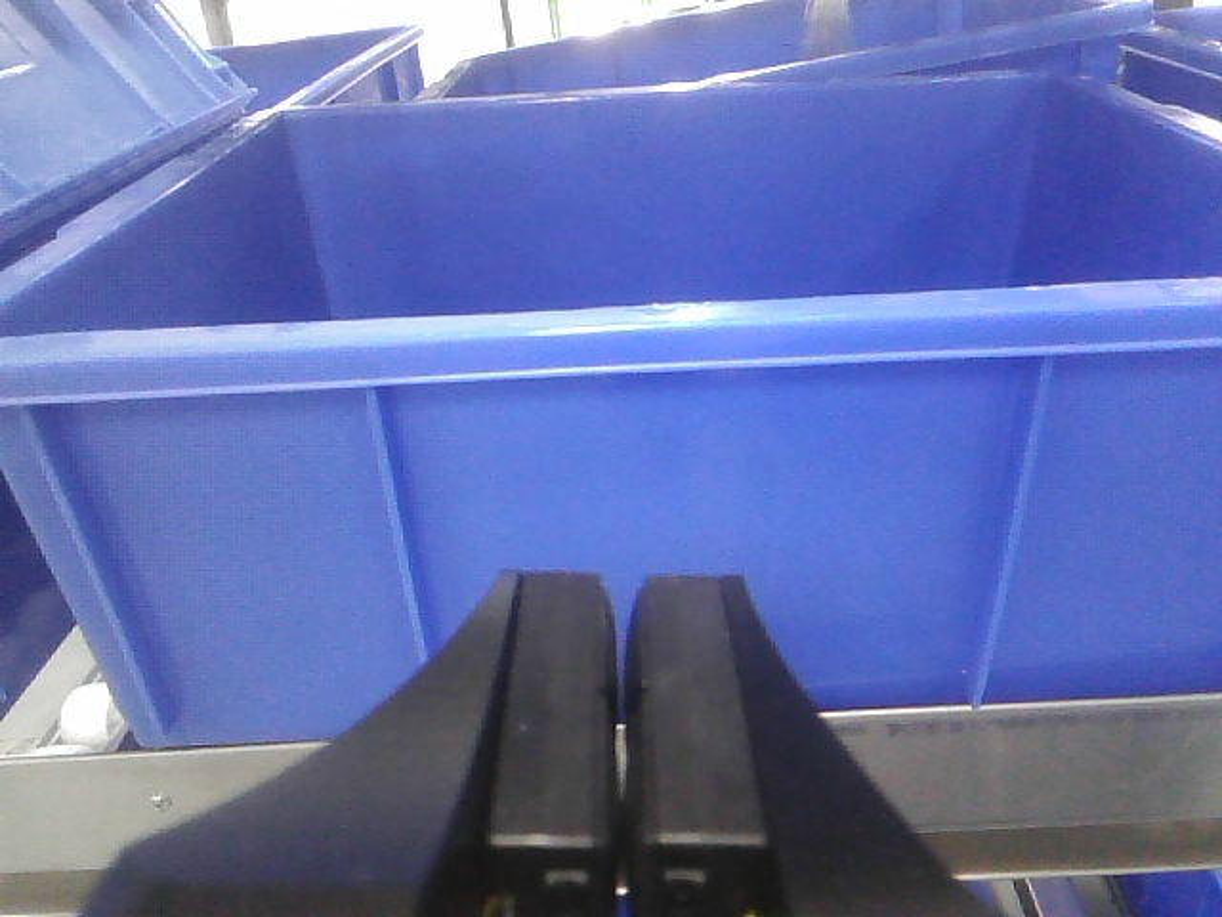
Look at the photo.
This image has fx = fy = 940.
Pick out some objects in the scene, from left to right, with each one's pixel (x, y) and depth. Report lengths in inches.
- blue plastic bin: [96, 94], 19.3 in
- blue plastic bin: [934, 367], 10.8 in
- blue plastic bin: [1177, 62], 22.3 in

